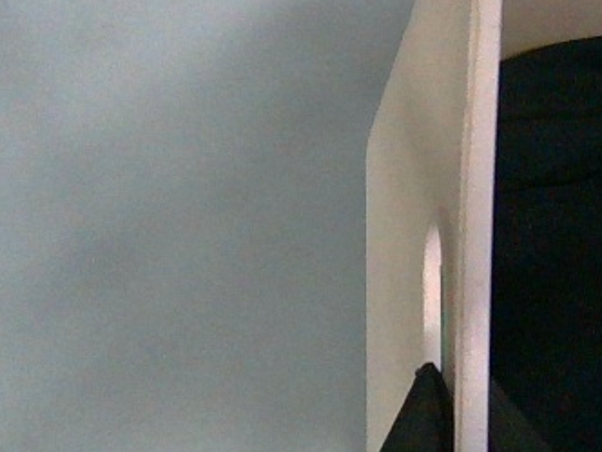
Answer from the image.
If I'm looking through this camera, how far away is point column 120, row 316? 33.8 centimeters
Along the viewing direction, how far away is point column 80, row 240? 34.4 centimeters
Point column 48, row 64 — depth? 35.9 centimeters
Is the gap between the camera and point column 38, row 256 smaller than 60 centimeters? Yes
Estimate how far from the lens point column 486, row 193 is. 7.8 centimeters
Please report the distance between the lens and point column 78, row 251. 34.3 centimeters
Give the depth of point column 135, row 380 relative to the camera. 33.3 centimeters
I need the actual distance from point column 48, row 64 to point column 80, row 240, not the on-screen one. 8.7 centimeters
